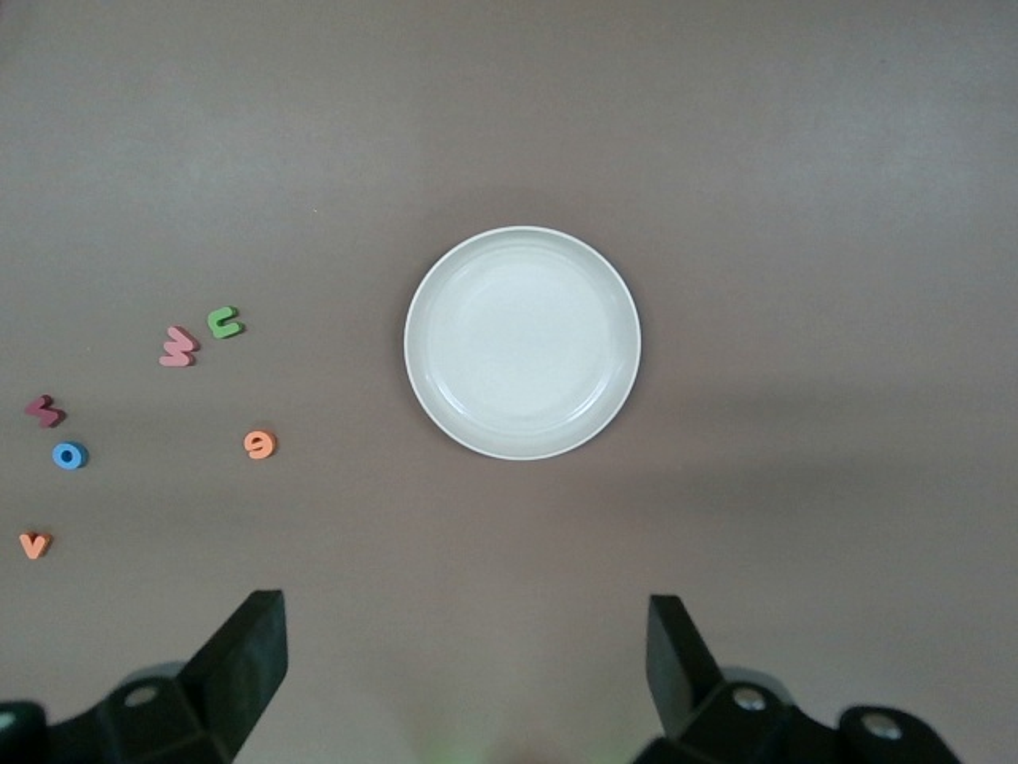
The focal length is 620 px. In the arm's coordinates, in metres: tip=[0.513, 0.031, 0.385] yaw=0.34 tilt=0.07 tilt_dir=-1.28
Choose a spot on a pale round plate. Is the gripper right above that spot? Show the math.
Pale round plate: pixel (520, 341)
Where the gripper would land: (497, 372)
Error right in the image ≈ 0.020 m
Error up in the image ≈ 0.027 m
Image right, in the arm's axes = (cos(yaw), sin(yaw)) = (cos(0.34), sin(0.34)) = (0.943, 0.333)
Image up, in the arm's axes = (-sin(yaw), cos(yaw)) = (-0.333, 0.943)
Move = error right × image right + error up × image up = 0.020 × (0.943, 0.333) + 0.027 × (-0.333, 0.943) = (0.010, 0.032) m
Target = tip + move = (0.513, 0.031) + (0.010, 0.032) = (0.523, 0.063) m
Length of the move = √(0.010² + 0.032²) = 0.034 m
Lined up (within 0.02 m)? 0.034 ≥ 0.02, so no
